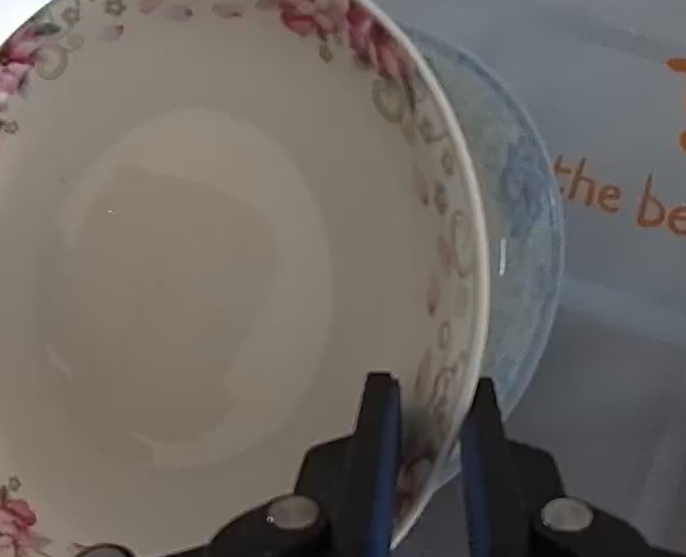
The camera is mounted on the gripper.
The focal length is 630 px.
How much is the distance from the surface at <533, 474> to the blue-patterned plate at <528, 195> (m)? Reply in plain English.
The blue-patterned plate at <528, 195> lies at a distance from the surface at <533, 474> of about 0.106 meters.
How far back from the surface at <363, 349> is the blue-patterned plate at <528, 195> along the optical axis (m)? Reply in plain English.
The depth gap between the surface at <363, 349> and the farther blue-patterned plate at <528, 195> is 0.031 meters.
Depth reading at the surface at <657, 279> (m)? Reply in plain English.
The camera sees the surface at <657, 279> at a depth of 0.179 meters.
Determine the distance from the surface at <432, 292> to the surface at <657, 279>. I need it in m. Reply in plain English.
In the real scene, the surface at <432, 292> and the surface at <657, 279> are separated by 0.094 meters, point to point.
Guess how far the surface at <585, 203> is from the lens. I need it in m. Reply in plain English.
Seen from the camera, the surface at <585, 203> lies at a depth of 0.194 meters.
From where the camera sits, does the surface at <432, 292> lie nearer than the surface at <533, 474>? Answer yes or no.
no
